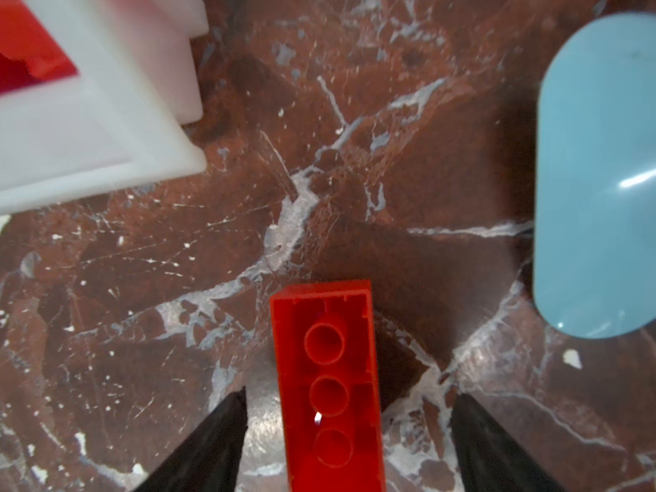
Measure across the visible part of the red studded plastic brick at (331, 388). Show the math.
Real size: about 3.1 cm
Edges: (280, 393), (377, 385)
Apparent size = sqrt((377 - 280)^2 + (393 - 385)^2) = 97 px
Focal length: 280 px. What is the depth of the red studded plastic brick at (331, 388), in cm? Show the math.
Distance from the camera = focal length * real size / apparent size = 280 * 3.1 / 97 = 8.9 cm
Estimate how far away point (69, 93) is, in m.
0.07
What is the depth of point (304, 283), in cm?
10.9
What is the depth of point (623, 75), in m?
0.07
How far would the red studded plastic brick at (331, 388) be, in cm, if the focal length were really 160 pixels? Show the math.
Distance from the camera = focal length * real size / apparent size = 160 * 3.1 / 97 = 5.1 cm
